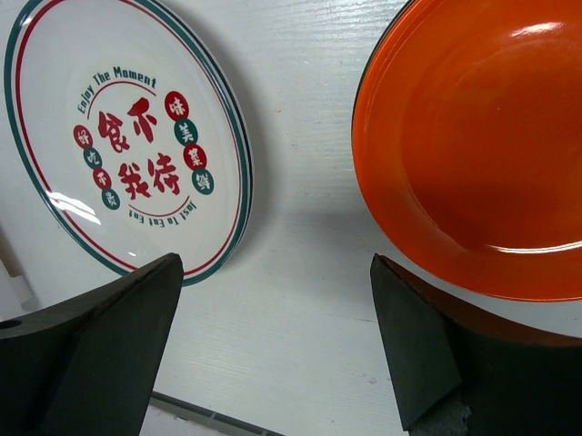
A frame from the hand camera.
Q: Now determine: point (159, 166) or point (506, 91), which is farther from the camera?
A: That's point (159, 166).
Q: Point (25, 293) closer than point (334, 106)? Write 1 for yes and 0 for no.
A: 0
Q: what depth is point (243, 401) at
Give it in millimetres. No need to be exact.
A: Somewhere near 342 millimeters.
Q: Depth to point (353, 390), please. Give it in millimetres. No need to be exact.
A: Point (353, 390) sits about 278 millimeters away.
Q: is point (403, 375) closer than 200 millimeters to the camera
Write 1 for yes and 0 for no.
A: 1
Q: Estimate the real-world distance between point (353, 390) and point (403, 375). Give it in millimetres. No need to be exact.
A: I get 188 millimeters.
Q: Next, the distance between point (25, 293) and point (159, 166). Give it in millimetres. No need to be exact.
A: Looks like 308 millimeters.
